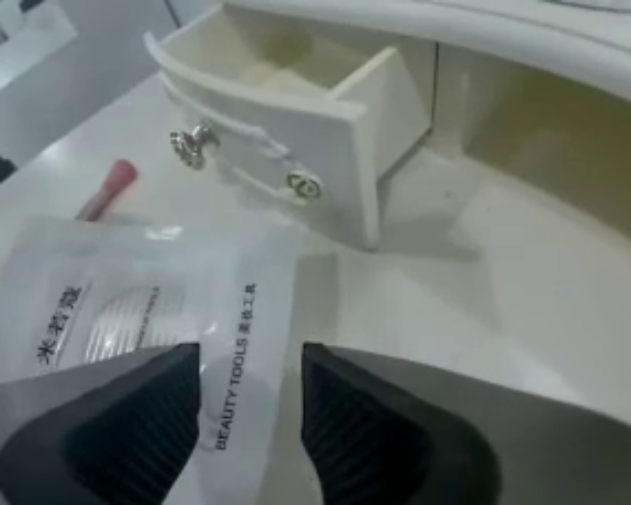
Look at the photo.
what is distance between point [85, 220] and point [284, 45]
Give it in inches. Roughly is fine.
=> 7 inches
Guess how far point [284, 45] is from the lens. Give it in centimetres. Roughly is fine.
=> 21 centimetres
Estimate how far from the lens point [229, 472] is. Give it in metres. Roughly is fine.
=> 0.11 metres
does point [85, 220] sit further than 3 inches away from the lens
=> yep
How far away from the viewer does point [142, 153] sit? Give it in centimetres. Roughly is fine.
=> 22 centimetres
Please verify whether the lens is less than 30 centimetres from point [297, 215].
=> yep
